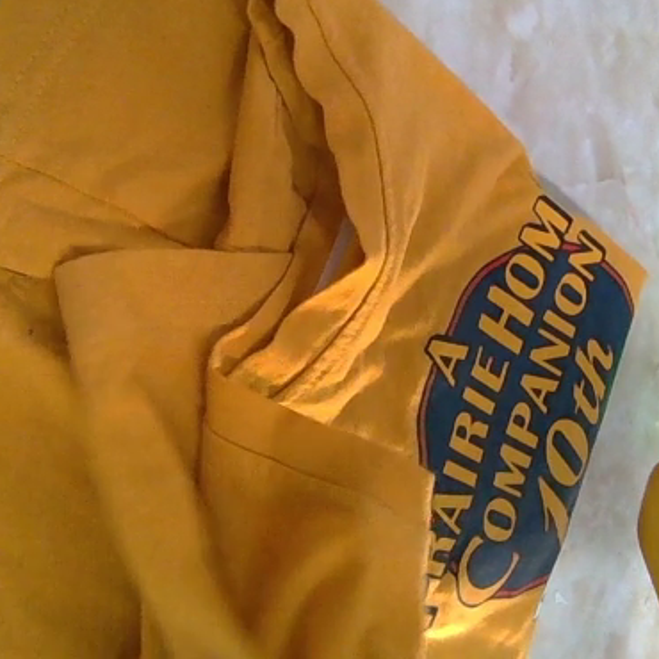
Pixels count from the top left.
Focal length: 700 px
How far forward until the jaws are level with the fabric located at (244, 333)? Give it in cm. Reply in plain English.
Answer: About 11.1 cm.
Sideways distance, fingertips to the fabric located at (244, 333)? Give it in cm. Reply in plain English.
Answer: Maybe 1.4 cm to the left.
